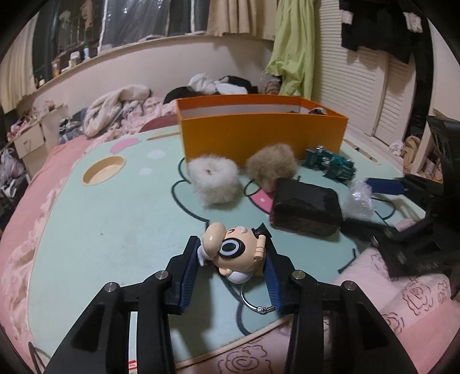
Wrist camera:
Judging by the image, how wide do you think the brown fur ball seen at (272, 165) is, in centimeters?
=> roughly 3.3 cm
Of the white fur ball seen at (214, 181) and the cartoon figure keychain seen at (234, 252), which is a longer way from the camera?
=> the white fur ball
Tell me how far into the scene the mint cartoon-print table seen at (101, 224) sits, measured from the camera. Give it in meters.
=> roughly 0.138 m
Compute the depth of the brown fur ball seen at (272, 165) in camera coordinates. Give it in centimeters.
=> roughly 14.6 cm
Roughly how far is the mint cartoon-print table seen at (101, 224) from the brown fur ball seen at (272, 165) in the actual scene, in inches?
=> roughly 6.7 in
